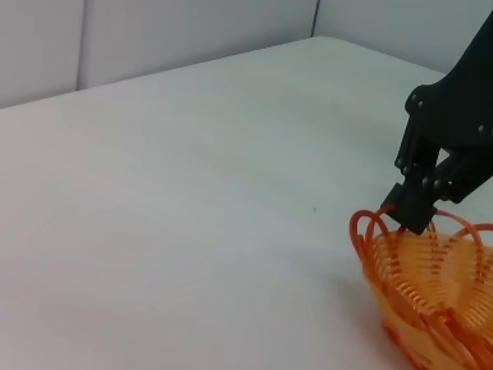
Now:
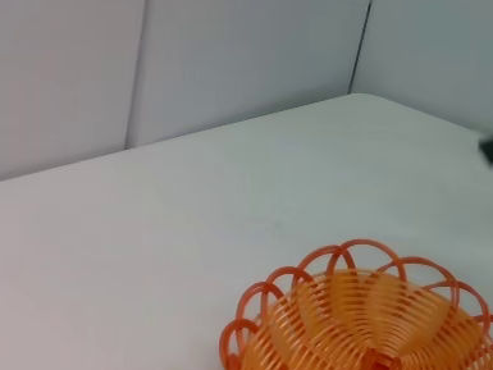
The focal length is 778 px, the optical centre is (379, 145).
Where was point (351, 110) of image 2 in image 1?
[313, 53]
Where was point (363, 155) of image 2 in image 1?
[324, 95]
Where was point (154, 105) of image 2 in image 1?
[104, 45]
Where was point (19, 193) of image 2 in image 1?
out of view
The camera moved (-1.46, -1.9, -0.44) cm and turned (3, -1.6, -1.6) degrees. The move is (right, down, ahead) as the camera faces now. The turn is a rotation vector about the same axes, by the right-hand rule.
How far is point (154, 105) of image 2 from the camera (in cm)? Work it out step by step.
In image 1: (104, 45)
Lens distortion: small
With the camera's turn undone = (104, 45) rotated by (-3, 1.6, 1.6) degrees = (132, 80)
Parallax in y = 80 - 105 = -25 px
Pixels from centre = 80 - 145 = -65 px
Depth = (focal length * move down - pixels from centre * move ahead) / parallax = (778 * (-1.9) - (-65) * (-0.44)) / (-25) = (-1478.2 - 28.6) / (-25) = -1506.8 / (-25) = 60.3 cm
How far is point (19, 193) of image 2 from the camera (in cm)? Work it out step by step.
In image 1: out of view, so can't triangulate
Estimated depth ~ 48.4 cm
